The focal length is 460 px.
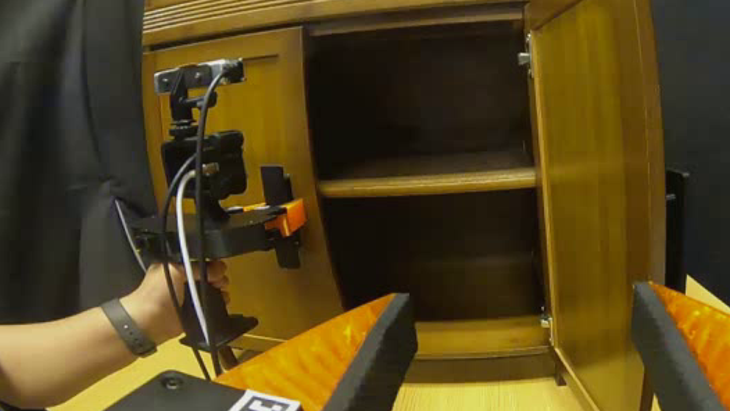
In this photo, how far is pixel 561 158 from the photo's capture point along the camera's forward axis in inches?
16.01

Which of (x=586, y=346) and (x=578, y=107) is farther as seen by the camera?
(x=586, y=346)

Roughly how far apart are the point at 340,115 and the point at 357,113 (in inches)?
1.38

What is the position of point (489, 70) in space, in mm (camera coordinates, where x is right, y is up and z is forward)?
(237, 297, 798)

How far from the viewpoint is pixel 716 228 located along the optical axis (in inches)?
32.43

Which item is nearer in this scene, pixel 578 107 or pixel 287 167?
pixel 578 107

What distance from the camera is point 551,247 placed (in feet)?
1.68

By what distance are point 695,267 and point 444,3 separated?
3.107 feet

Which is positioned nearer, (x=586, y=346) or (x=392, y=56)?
(x=586, y=346)

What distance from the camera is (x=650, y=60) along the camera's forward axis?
185mm

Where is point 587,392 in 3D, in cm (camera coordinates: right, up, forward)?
(22.1, -25.6, 42.1)

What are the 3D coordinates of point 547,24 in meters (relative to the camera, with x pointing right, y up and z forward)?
(0.173, 0.199, 0.370)

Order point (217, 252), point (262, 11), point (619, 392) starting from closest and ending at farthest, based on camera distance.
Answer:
point (619, 392), point (217, 252), point (262, 11)

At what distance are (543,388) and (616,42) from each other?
587 mm

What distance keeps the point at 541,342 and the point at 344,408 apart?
62.7cm

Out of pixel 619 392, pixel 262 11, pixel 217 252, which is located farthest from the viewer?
pixel 262 11

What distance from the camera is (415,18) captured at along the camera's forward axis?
0.47m

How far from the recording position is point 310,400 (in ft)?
0.33

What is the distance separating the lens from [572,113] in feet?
1.11

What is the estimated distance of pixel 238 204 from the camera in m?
0.59

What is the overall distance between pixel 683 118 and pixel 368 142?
70.4cm

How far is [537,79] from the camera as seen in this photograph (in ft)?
1.49

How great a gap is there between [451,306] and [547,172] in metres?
0.44
